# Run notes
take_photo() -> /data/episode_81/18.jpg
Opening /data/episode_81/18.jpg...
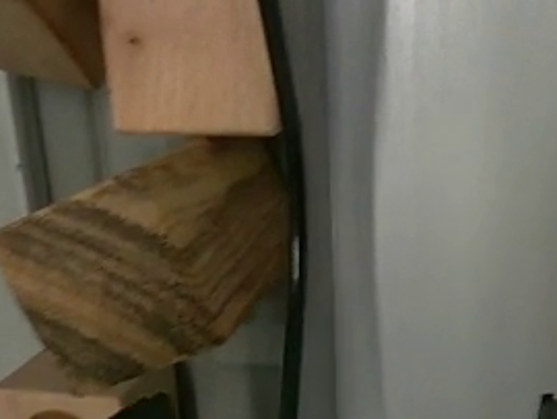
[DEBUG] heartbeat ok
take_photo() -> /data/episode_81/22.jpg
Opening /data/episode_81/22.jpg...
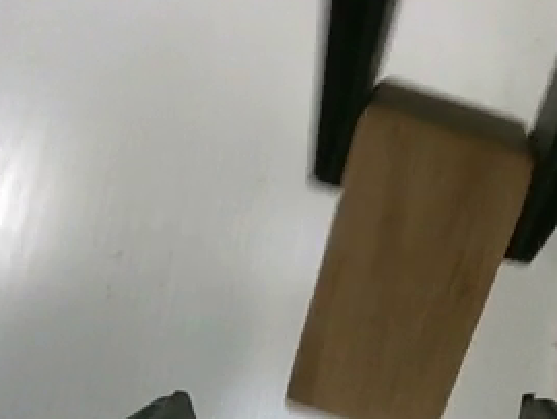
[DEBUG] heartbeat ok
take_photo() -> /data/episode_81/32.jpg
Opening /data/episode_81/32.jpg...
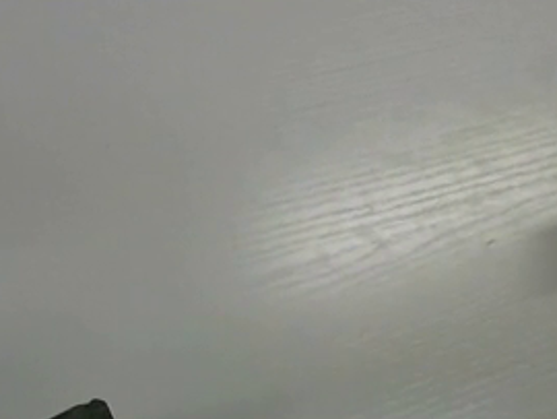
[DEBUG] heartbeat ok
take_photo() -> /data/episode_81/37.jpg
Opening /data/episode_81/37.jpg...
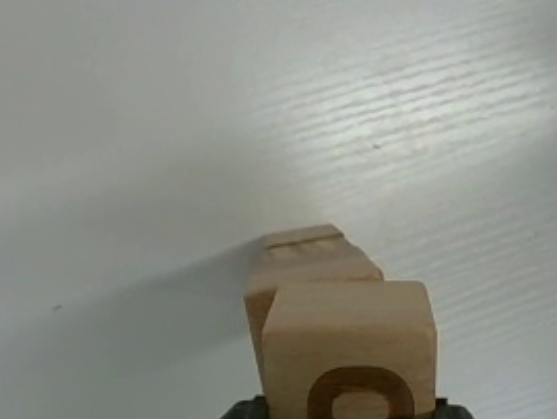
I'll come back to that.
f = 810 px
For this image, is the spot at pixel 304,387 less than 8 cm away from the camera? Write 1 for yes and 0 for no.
0

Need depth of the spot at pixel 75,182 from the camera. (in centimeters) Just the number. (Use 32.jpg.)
36.5

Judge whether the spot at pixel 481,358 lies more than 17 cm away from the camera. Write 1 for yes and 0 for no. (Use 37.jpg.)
1

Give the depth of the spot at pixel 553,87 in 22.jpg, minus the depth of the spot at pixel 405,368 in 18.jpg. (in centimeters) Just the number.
-4.7

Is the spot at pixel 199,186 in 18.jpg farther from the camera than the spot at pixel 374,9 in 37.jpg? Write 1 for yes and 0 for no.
0

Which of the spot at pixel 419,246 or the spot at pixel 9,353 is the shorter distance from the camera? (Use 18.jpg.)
spot at pixel 419,246

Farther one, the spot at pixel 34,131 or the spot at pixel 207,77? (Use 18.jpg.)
spot at pixel 34,131

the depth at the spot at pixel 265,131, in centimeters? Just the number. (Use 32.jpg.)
37.7

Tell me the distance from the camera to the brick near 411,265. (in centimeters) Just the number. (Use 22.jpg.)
13.8

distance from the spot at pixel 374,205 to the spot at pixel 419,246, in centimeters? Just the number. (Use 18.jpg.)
1.3

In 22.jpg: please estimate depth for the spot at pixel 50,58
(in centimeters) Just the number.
37.5

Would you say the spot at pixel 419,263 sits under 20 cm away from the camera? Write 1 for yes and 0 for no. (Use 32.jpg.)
0

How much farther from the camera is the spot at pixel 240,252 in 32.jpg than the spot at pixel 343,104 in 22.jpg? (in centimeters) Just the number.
23.7

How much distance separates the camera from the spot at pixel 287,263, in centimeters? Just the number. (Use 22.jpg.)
38.7

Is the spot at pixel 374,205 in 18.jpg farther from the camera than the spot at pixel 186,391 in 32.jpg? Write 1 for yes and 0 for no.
0

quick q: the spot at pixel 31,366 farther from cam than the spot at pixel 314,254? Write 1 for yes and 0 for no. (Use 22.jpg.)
0

